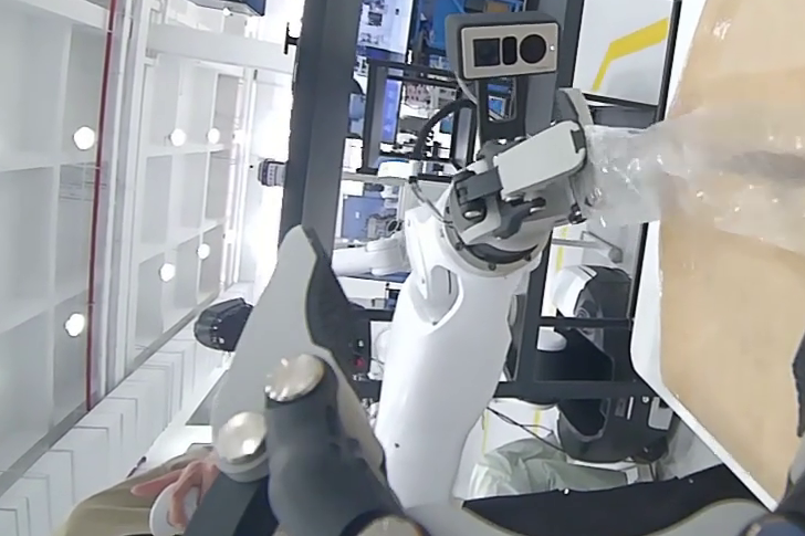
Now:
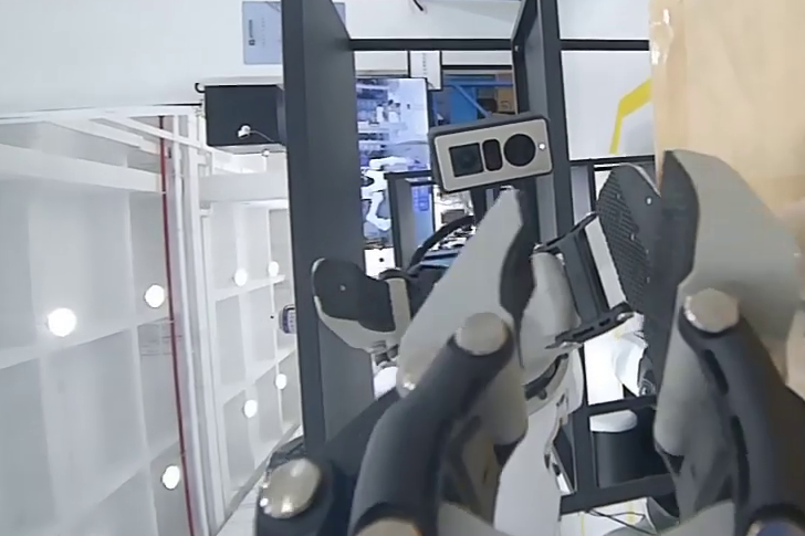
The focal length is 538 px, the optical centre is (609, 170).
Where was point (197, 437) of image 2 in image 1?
[107, 290]
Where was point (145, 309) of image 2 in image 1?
[72, 150]
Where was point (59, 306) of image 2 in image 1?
out of view
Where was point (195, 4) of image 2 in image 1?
out of view
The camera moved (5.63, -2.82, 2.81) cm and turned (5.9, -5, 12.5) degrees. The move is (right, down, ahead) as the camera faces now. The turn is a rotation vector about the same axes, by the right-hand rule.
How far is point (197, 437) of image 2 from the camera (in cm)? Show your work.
Same point in image 1: (107, 290)
Lens distortion: too large to triangulate
Depth ≈ 407.3 cm
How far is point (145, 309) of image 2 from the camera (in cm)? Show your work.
Same point in image 1: (72, 150)
Lens distortion: too large to triangulate
Depth ≈ 409.8 cm
